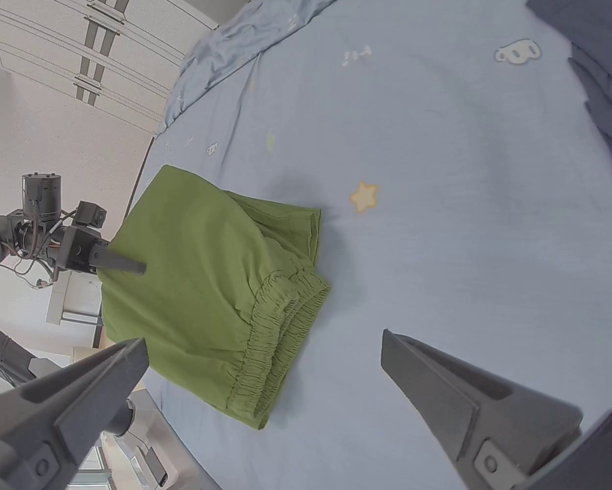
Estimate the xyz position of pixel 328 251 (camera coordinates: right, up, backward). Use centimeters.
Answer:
(2.6, -0.8, -28.9)

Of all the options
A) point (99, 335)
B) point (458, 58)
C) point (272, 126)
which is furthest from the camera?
point (99, 335)

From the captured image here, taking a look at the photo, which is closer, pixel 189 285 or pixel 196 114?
pixel 189 285

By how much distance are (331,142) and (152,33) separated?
4.771 feet

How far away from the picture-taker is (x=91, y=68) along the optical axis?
3.674 feet

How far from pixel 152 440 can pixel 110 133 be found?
266.4 cm

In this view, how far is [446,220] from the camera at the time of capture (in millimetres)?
217

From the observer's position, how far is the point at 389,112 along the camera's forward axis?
0.911 ft

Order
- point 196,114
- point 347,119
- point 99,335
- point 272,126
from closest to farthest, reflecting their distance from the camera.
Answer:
point 347,119 < point 272,126 < point 196,114 < point 99,335

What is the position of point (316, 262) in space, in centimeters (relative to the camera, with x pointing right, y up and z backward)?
(1.2, -2.0, -29.4)

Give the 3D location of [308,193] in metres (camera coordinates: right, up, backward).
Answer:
(0.004, 0.068, -0.330)

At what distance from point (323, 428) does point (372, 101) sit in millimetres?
377

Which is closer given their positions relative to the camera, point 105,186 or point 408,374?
point 408,374

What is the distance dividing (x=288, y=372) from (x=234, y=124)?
0.510 meters

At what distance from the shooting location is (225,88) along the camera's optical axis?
64.5 cm

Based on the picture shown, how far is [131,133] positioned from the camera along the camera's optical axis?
6.571 feet

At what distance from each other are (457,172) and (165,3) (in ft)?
4.754

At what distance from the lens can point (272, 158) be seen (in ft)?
1.310

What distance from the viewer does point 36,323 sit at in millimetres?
1969

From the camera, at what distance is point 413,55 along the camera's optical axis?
0.875 ft

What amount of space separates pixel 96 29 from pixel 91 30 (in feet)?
0.136

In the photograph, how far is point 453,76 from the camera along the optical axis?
0.231 m
